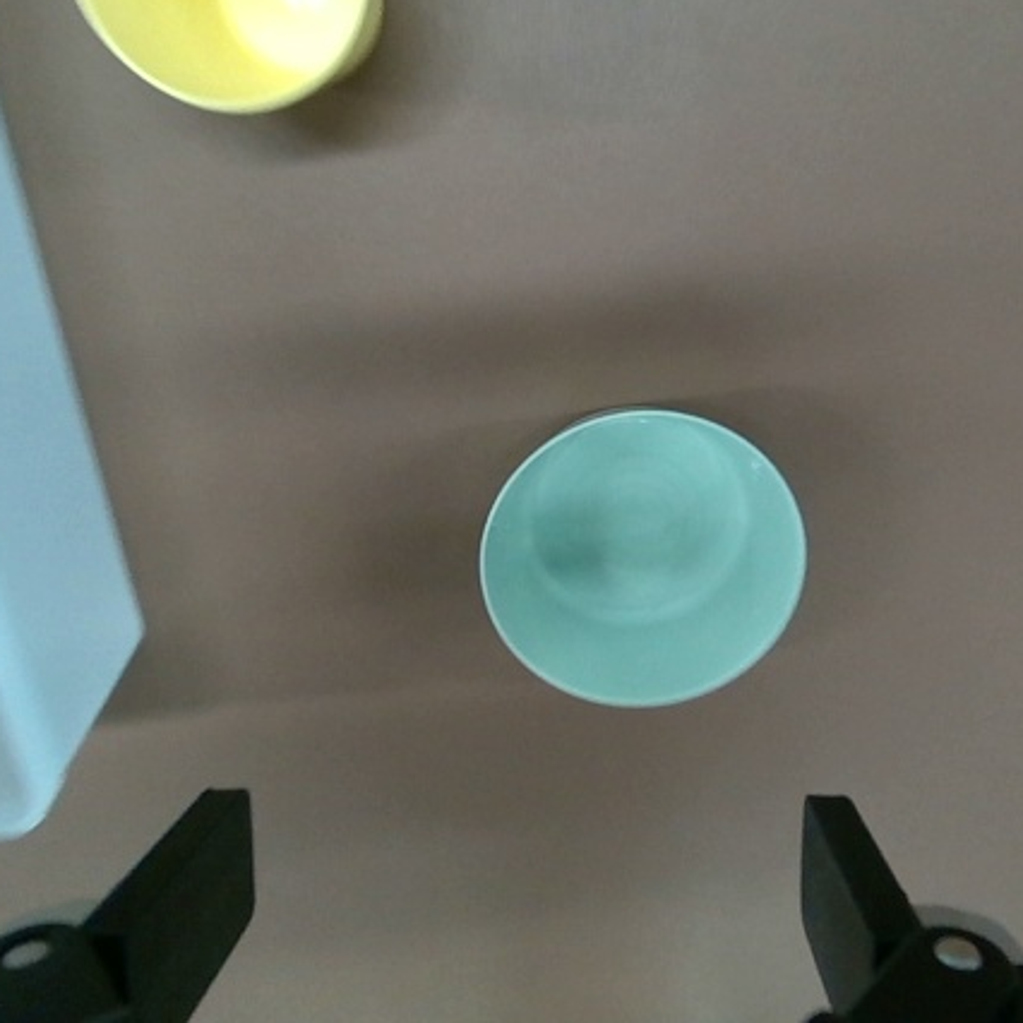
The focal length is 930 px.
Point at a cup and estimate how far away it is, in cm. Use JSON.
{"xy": [644, 543], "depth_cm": 38.7}
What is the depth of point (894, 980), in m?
0.10
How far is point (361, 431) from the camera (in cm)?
36.4
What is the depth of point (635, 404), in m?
0.37
